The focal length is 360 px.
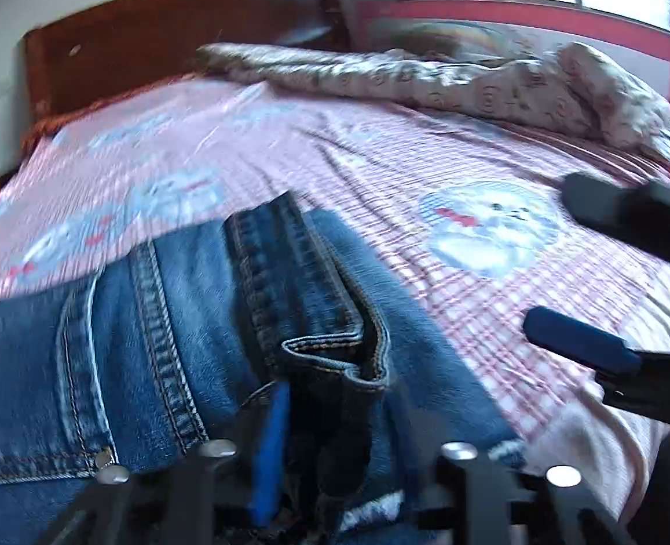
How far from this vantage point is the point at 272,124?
0.666 metres

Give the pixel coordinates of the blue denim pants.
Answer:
(150, 326)

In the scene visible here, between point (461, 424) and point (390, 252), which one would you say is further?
point (390, 252)

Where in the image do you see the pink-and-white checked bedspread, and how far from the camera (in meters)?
(393,152), 0.480 meters

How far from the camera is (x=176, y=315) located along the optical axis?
0.564ft

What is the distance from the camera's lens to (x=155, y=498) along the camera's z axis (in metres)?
0.059

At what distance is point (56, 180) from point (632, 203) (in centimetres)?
89.5

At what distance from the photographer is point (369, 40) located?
175.1 cm

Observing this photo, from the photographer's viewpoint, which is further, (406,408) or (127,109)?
(127,109)

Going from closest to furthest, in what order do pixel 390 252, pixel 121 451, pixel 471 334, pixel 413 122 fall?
pixel 121 451
pixel 471 334
pixel 390 252
pixel 413 122

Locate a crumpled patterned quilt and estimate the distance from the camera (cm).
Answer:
(451, 77), 68.0 cm

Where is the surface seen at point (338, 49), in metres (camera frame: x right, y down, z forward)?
(0.022, -1.425, 1.954)

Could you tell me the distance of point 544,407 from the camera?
0.158 meters

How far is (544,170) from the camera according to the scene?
0.424 meters

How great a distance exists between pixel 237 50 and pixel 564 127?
131.2cm

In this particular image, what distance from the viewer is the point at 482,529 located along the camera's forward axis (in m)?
0.047

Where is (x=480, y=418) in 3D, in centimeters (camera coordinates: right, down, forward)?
(6.1, 6.0, 13.1)

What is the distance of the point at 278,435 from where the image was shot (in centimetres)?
8.5

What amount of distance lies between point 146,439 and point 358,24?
90.35 inches

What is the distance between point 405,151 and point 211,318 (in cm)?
40.2
